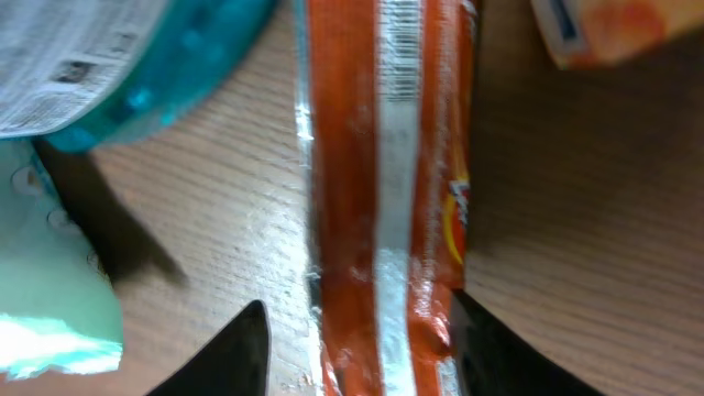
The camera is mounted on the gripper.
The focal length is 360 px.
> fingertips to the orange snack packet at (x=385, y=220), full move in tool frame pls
1.0cm right, 2.7cm up, 0.9cm forward
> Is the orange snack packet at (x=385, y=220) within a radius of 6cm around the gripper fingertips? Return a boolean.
true
